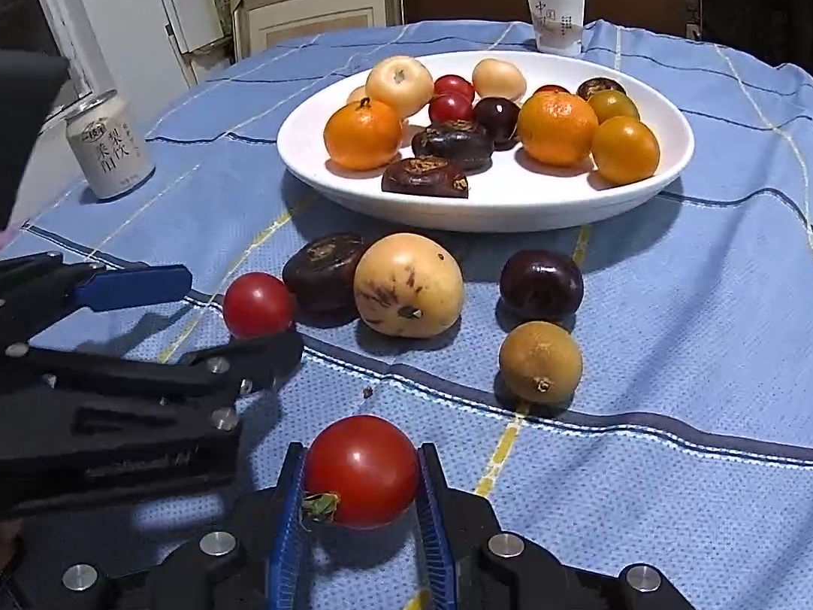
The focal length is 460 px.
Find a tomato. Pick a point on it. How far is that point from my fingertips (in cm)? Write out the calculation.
Where the fingertips would meet: at (367, 468), depth ≈ 12.9 cm
Tomato: at (362, 467), depth ≈ 10.6 cm
Forward = object depth - fingertip depth = 10.6 - 12.9 = -2.3 cm
Right of the fingertips ≈ -0.1 cm
Down from the fingertips ≈ -0.7 cm
Distance = sqrt(forward^2 + right^2 + down^2) = sqrt((-2.3)^2 + (-0.1)^2 + (-0.7)^2) = 2.4 cm
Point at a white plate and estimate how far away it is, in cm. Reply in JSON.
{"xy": [558, 206], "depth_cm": 16.6}
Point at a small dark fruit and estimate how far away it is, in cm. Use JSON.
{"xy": [538, 284], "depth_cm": 16.3}
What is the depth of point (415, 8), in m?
1.128
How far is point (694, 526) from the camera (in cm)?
10.7
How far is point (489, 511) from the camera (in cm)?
9.0
